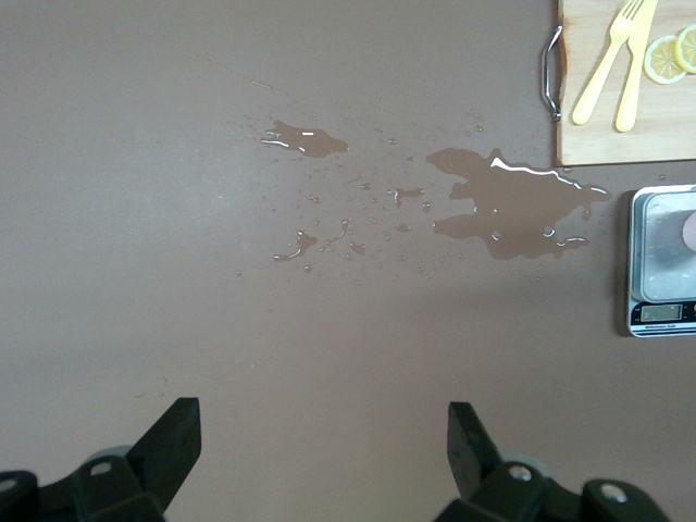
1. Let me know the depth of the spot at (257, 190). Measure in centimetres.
The camera is 56.5 cm from the spot at (257, 190).
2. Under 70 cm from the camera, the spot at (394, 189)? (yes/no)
Yes.
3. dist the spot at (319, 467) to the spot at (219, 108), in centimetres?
Just about 52.5 cm.
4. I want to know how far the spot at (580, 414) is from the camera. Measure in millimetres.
The camera is 611 mm from the spot at (580, 414).
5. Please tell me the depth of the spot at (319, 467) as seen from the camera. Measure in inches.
Roughly 24.5 in.
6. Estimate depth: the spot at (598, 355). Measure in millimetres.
Looks like 599 mm.
